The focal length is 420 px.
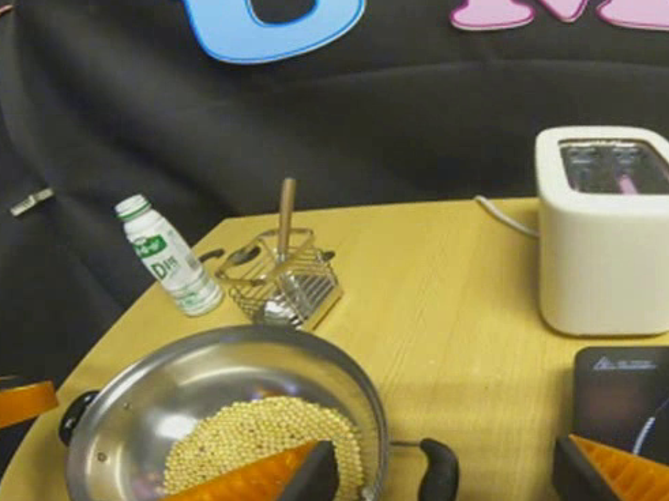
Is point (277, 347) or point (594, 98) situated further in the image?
point (594, 98)

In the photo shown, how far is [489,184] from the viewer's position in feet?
2.139

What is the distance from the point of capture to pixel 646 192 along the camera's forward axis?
0.225m

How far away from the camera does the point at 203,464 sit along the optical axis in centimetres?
27.6

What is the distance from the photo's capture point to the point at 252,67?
0.640m

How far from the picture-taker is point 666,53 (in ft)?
1.179

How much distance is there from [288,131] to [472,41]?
35.3 centimetres

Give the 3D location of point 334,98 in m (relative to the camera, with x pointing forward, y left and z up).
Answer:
(0.638, 0.015, 0.286)

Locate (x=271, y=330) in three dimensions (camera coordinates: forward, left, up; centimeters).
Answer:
(33.1, 5.3, -7.1)

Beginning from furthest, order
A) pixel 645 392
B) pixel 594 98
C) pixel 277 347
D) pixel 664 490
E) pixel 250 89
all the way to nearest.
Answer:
pixel 250 89, pixel 594 98, pixel 277 347, pixel 645 392, pixel 664 490

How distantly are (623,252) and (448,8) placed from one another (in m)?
0.487

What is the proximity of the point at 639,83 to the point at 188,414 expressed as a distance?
0.714 metres

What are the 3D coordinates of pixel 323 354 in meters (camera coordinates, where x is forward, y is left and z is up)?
(0.293, 0.010, -0.085)

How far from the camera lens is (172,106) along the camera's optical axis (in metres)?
0.729

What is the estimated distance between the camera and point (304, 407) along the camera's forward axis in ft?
0.972

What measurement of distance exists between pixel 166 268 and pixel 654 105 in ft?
2.269

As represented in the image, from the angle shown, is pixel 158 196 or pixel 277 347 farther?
pixel 158 196

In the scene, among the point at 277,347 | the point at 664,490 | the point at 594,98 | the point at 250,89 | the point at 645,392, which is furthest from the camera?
the point at 250,89

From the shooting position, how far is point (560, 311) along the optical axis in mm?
295

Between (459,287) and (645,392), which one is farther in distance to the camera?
(459,287)

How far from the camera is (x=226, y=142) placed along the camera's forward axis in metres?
0.748

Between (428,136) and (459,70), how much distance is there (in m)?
0.141

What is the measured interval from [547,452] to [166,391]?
328 mm
